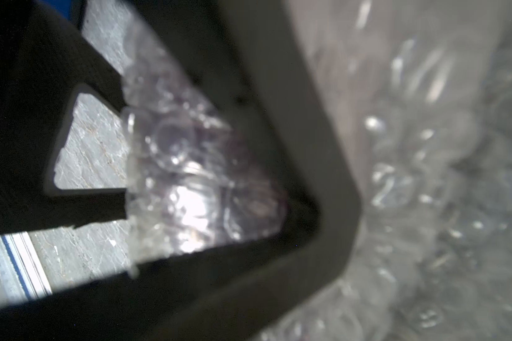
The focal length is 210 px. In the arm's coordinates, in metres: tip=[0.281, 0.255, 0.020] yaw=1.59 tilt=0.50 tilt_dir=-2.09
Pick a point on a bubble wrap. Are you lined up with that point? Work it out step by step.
Bubble wrap: at (429, 305)
Spot straight below the gripper: (239, 288)
Error right in the image ≈ 0.070 m
Error up in the image ≈ 0.019 m (measured in the arm's xy plane; from this camera angle, the point appears below the landing spot)
Image right, in the arm's axes = (cos(yaw), sin(yaw)) = (cos(1.59), sin(1.59)) = (-0.019, 1.000)
Image up, in the arm's axes = (-sin(yaw), cos(yaw)) = (-1.000, -0.019)
Move = error right * image right + error up * image up = 0.070 * (-0.019, 1.000) + 0.019 * (-1.000, -0.019) = (-0.020, 0.070) m
New position = tip + move = (0.281, 0.255) + (-0.020, 0.070) = (0.261, 0.325) m
Length of the move = sqrt((-0.020)^2 + 0.070^2) = 0.073 m
Lined up (within 0.02 m)? 0.073 >= 0.02, so no
